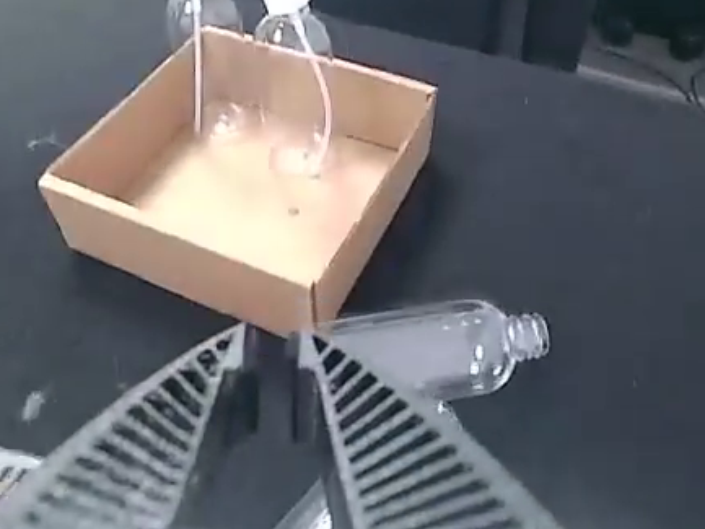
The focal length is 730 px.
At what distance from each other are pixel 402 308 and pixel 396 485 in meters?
0.256

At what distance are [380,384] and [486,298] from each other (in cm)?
24.7

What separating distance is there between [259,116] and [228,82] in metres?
0.028

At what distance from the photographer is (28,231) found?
38.3cm

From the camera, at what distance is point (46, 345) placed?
34.2 cm

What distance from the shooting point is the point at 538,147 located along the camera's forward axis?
40.9 cm

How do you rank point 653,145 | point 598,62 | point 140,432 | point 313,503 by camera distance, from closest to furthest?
point 140,432 → point 313,503 → point 653,145 → point 598,62

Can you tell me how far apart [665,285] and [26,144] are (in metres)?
0.355

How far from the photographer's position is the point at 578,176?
395mm

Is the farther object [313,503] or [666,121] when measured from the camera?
[666,121]

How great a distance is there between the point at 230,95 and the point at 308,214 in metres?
0.102

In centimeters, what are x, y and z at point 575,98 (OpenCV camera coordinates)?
(13.2, -9.8, 43.3)

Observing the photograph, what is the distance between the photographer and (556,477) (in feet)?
0.996

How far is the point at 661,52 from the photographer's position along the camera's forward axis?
143.7 cm

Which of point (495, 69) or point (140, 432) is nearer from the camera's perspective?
point (140, 432)

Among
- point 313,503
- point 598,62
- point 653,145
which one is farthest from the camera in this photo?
point 598,62

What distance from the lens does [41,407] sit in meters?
0.324

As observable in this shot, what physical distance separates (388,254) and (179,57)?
169 mm

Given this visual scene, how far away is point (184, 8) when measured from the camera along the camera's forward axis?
40.6 centimetres

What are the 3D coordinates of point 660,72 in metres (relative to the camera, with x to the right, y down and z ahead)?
(0.588, -0.368, 1.406)

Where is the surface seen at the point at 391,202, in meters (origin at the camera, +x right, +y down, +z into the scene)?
(0.020, -0.031, 0.369)

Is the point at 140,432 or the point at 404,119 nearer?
the point at 140,432

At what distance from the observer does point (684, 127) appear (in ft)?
1.367
